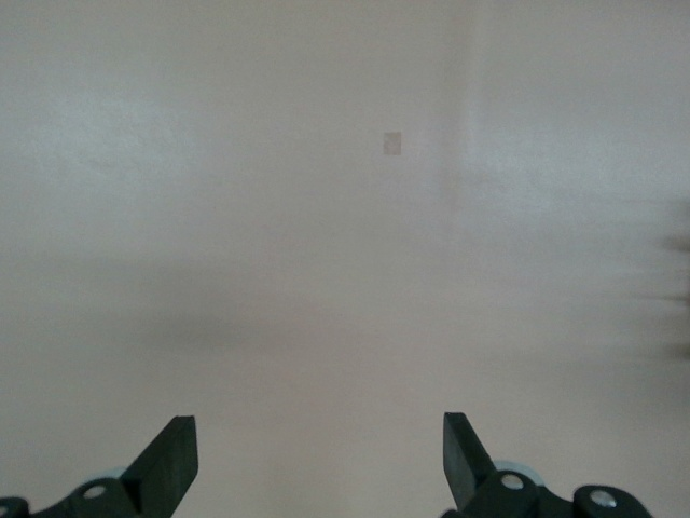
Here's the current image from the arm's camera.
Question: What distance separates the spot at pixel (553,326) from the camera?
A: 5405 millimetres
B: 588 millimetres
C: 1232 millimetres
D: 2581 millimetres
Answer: B

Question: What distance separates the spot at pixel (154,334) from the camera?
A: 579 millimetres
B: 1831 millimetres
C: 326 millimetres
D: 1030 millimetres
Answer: A

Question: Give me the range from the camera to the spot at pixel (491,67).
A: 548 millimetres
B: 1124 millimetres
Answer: A

